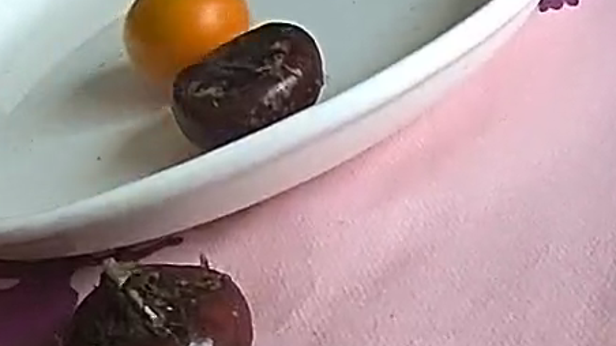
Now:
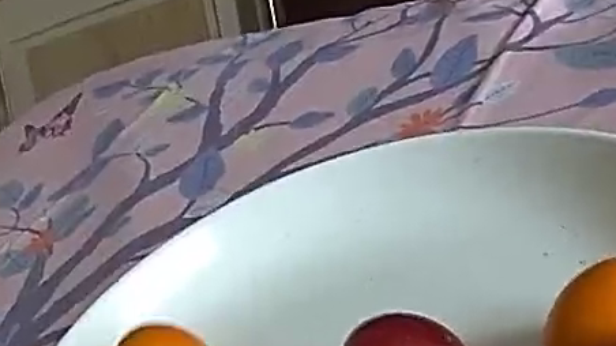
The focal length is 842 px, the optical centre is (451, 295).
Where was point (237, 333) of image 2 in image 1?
[86, 6]
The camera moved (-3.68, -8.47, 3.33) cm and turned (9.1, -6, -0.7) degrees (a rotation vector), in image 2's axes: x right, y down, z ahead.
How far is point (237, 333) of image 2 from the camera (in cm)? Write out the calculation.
In image 1: (86, 6)
Lens distortion: too large to triangulate
Estimated depth ≈ 31.1 cm
